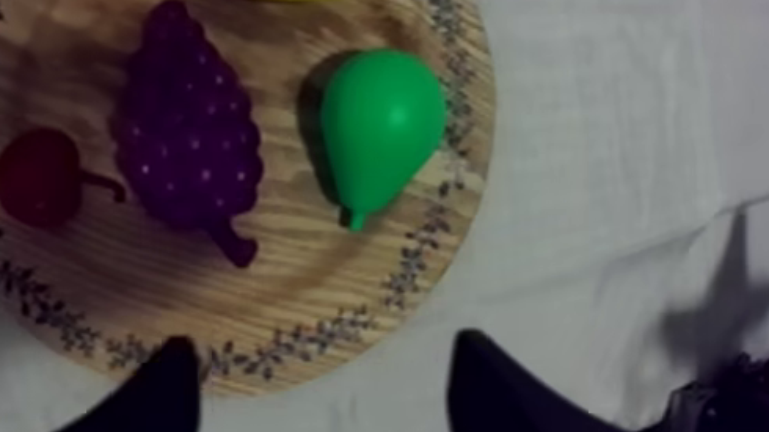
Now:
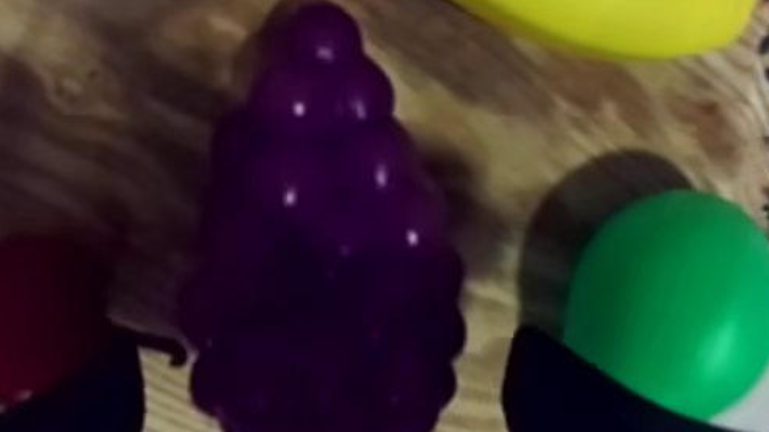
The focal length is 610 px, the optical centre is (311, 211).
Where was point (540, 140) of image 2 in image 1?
[291, 53]
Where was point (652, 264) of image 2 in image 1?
[344, 77]
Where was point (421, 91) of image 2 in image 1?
[224, 39]
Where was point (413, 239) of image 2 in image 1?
[218, 77]
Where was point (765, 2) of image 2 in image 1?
out of view
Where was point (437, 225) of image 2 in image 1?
[229, 73]
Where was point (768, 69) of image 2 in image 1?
out of view
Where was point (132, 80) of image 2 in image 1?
[86, 55]
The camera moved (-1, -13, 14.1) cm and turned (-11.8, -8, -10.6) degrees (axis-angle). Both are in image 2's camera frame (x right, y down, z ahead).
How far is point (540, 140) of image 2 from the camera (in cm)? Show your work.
In image 1: (291, 53)
Lens distortion: too large to triangulate
Depth ≈ 16.5 cm
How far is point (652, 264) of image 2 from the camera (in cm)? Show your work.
In image 1: (344, 77)
Lens distortion: too large to triangulate
Depth ≈ 13.1 cm
